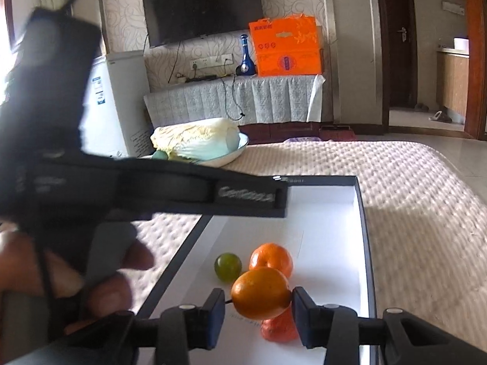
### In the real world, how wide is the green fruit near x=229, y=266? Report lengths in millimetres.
26 millimetres

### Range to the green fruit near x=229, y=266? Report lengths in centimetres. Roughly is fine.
27 centimetres

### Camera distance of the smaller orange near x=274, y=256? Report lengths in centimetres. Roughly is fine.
25 centimetres

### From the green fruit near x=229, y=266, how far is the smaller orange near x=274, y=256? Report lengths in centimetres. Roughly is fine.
5 centimetres

